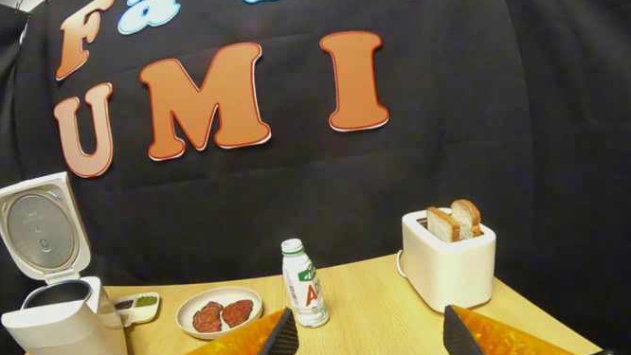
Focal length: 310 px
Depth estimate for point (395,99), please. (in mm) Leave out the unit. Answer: 749
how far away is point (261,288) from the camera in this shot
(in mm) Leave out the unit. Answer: 698
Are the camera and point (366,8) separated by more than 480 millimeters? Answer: yes
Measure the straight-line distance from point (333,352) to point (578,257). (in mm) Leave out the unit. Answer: 731
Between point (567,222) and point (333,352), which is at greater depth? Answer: point (567,222)
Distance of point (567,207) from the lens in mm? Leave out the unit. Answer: 624
